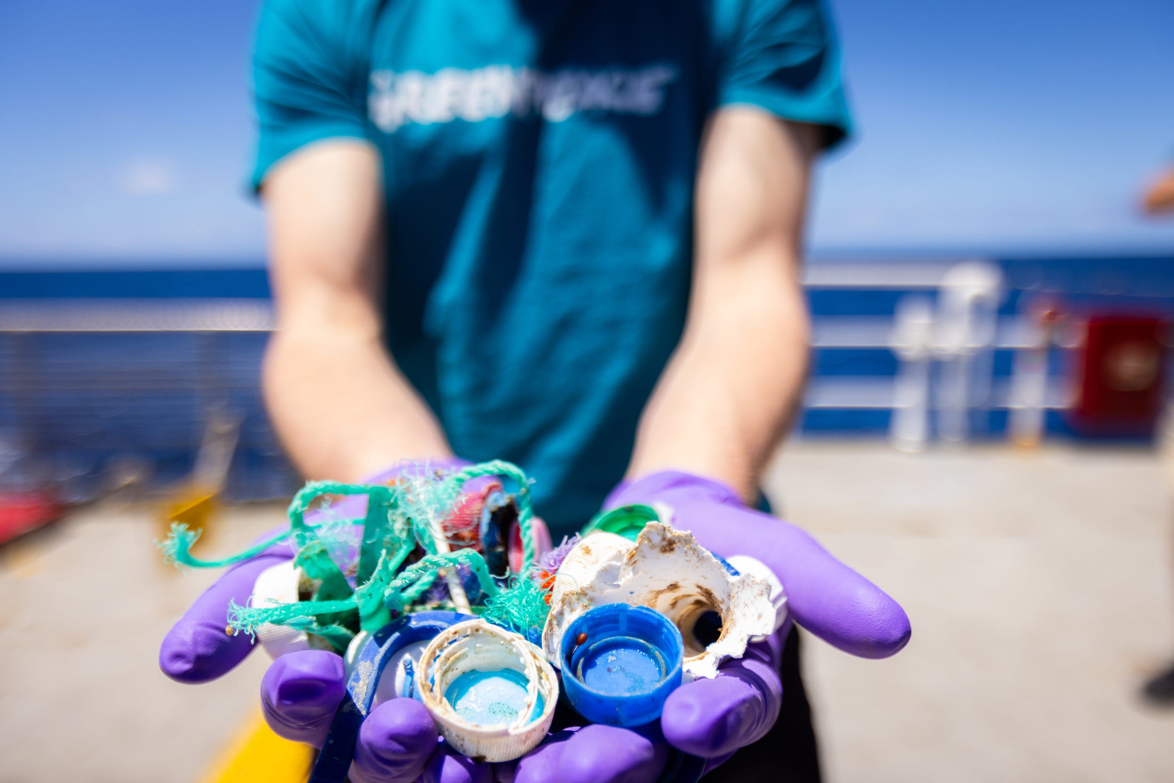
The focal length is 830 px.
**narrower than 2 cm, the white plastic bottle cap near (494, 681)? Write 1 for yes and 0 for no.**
0

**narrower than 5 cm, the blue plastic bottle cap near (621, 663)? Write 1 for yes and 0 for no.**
1

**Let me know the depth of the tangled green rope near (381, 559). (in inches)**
Around 9 in.

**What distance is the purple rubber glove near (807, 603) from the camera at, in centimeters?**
About 23 cm from the camera.

